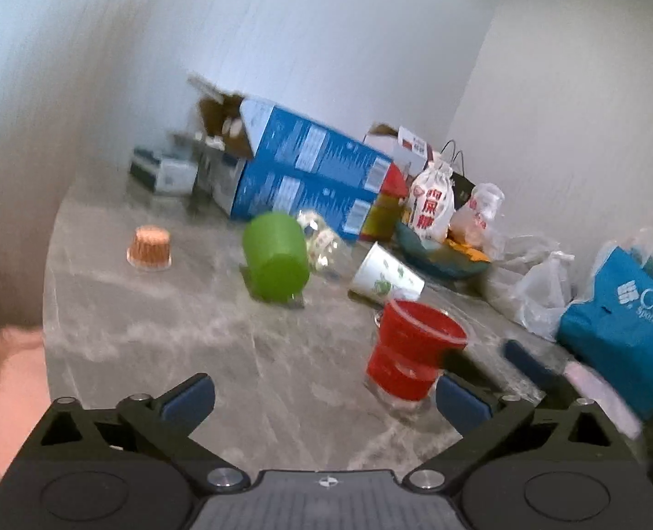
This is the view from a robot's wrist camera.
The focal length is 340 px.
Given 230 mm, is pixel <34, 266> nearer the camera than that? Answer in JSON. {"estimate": false}
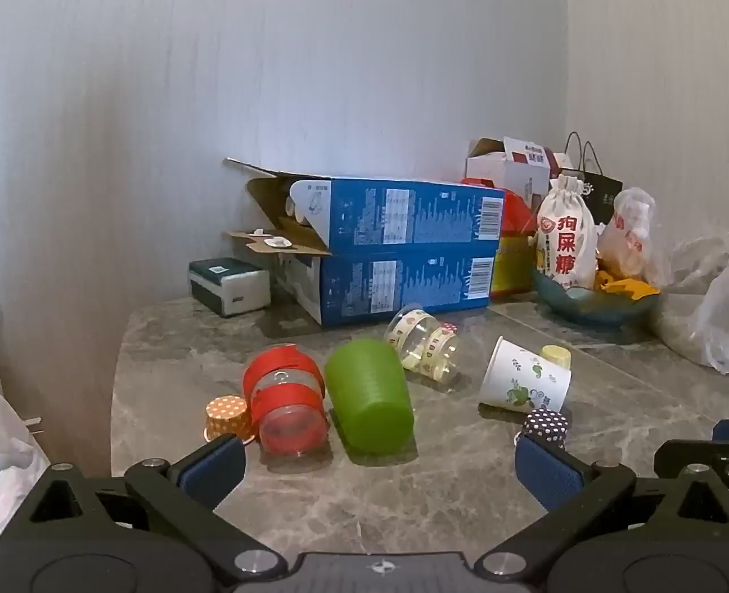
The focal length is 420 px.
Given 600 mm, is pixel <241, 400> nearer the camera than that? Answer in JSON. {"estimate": true}
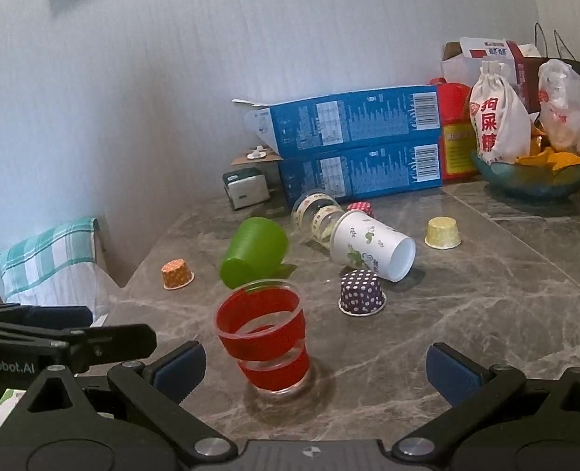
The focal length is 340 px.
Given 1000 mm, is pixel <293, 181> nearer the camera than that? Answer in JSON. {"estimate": true}
